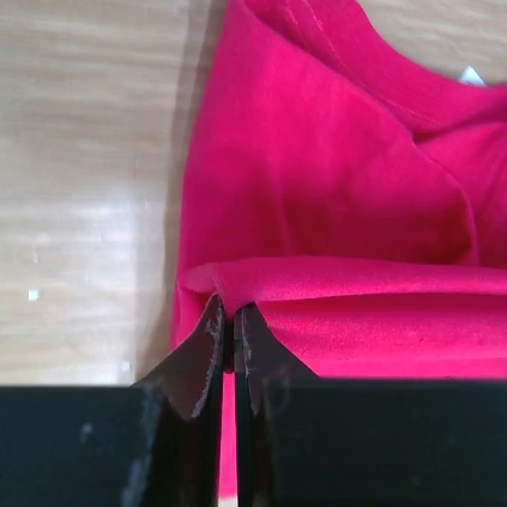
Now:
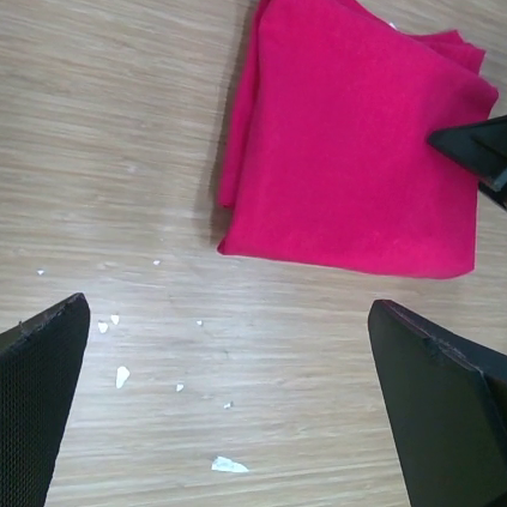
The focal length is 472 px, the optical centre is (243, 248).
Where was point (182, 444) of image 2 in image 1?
hidden
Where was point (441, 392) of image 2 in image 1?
on the gripper
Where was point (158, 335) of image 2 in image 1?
hidden
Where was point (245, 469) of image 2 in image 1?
hidden
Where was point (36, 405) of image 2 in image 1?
on the gripper
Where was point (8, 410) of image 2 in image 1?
on the gripper
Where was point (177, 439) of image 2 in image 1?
hidden
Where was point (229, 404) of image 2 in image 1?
hidden
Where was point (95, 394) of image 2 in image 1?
out of view
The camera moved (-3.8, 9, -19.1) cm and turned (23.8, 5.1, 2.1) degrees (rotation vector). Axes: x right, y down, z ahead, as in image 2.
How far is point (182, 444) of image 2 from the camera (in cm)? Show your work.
Match in image 1: hidden, so can't triangulate
Estimated depth ~ 37.9 cm
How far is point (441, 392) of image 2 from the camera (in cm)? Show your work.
Match in image 1: it moves with the camera, so can't triangulate
Estimated depth ~ 9.9 cm
